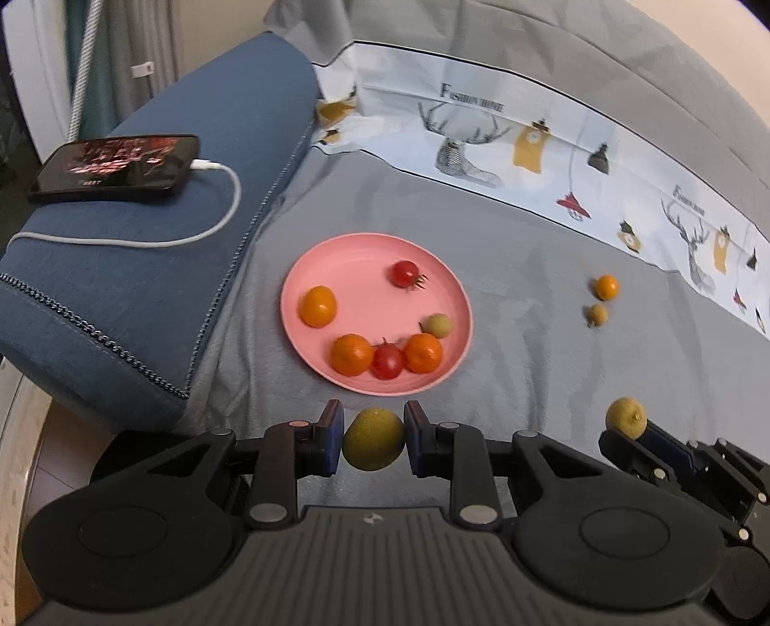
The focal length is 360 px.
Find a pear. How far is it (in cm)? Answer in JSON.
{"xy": [373, 443], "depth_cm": 12.3}
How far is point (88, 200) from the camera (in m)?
0.194
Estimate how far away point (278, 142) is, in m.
0.389
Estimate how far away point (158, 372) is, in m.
0.215
